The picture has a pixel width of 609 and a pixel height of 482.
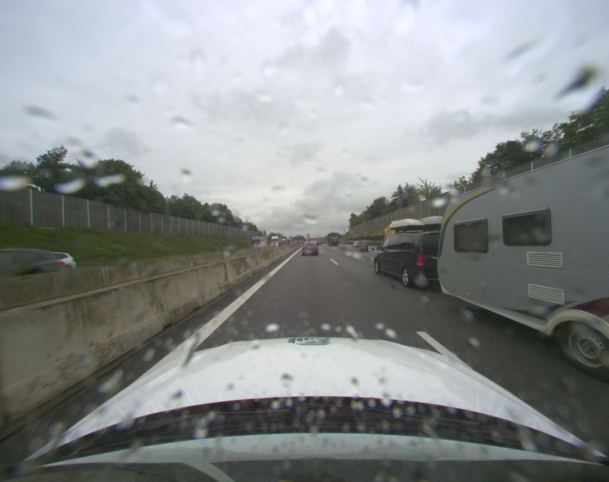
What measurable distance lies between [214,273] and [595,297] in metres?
7.20

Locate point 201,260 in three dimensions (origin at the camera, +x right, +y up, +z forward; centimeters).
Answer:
(-642, -117, 1610)

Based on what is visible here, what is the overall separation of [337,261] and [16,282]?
16.1m

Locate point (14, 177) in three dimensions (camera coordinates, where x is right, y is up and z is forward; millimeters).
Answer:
(-35916, 7797, 32044)

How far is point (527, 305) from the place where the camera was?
354 centimetres

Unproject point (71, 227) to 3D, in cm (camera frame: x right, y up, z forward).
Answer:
(-3297, 193, 3661)

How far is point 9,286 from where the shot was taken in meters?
5.82

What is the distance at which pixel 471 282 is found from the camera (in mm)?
4747

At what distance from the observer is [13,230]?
92.7 ft

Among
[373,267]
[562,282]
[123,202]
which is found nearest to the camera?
[562,282]

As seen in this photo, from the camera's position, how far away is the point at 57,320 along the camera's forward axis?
2.76 m

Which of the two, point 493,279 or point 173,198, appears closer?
point 493,279

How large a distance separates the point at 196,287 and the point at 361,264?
11855 millimetres

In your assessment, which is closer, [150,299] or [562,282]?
[562,282]

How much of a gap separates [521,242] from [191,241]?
6954cm

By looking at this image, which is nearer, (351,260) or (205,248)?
(351,260)

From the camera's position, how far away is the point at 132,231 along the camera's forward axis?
49.3 metres

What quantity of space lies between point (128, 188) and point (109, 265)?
4767 centimetres

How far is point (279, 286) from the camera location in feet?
28.6

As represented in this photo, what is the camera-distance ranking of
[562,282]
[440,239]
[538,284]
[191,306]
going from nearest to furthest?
1. [562,282]
2. [538,284]
3. [191,306]
4. [440,239]

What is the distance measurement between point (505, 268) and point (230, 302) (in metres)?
5.67

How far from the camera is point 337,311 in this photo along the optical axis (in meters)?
5.61

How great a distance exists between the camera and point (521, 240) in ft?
12.2
